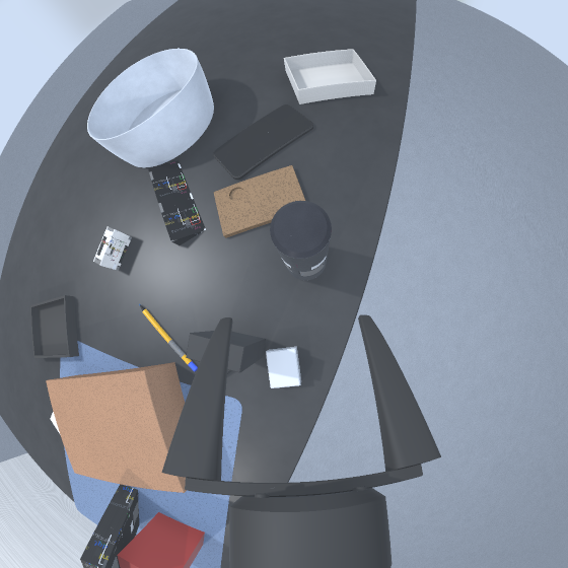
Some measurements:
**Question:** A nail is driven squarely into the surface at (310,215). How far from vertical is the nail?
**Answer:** 0 deg

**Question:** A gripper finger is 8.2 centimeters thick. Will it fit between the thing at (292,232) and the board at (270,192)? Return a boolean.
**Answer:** false

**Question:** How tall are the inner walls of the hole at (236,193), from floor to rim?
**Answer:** 0.4 centimeters

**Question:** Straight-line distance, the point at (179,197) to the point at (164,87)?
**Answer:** 30.2 centimeters

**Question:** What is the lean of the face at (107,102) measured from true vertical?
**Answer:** 2 deg

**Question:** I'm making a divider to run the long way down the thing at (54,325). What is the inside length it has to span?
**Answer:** 14.1 centimeters

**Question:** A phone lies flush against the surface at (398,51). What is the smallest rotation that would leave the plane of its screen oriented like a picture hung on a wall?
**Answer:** 90 deg

